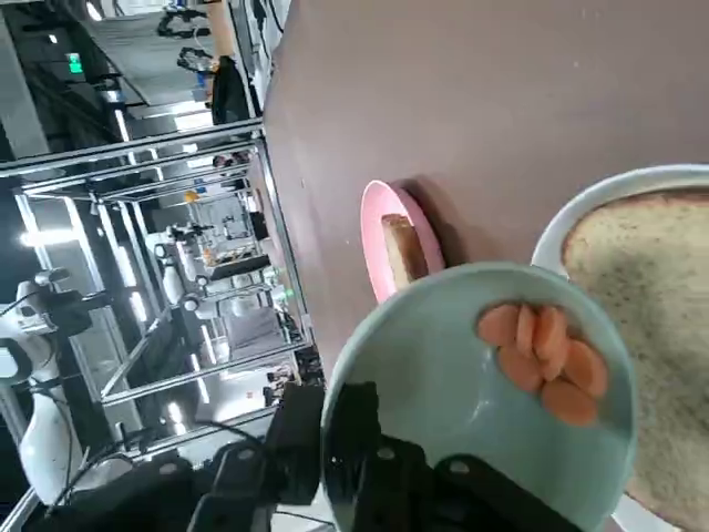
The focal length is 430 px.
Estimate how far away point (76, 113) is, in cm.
463.8
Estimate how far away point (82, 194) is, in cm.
347.6
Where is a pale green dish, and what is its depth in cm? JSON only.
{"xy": [447, 399], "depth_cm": 18.0}
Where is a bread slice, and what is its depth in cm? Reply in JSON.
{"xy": [636, 254], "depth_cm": 16.3}
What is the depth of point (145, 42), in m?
4.558
